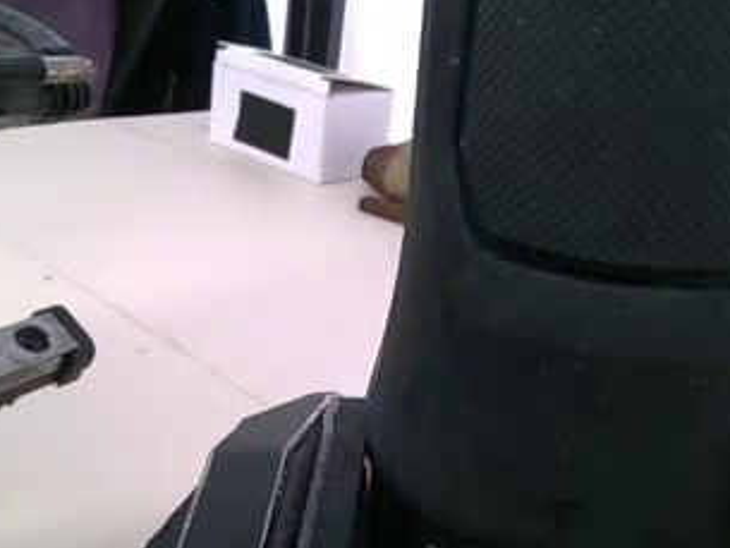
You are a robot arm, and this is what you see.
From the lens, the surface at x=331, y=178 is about 74.5 cm away.
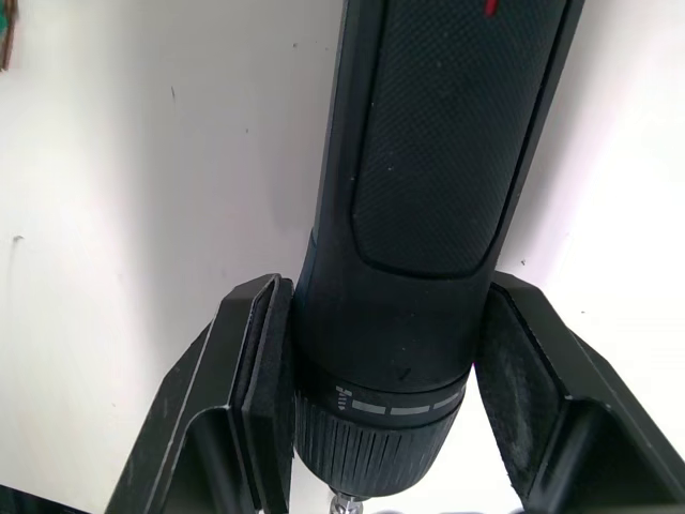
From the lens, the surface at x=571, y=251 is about 10.9 cm away.
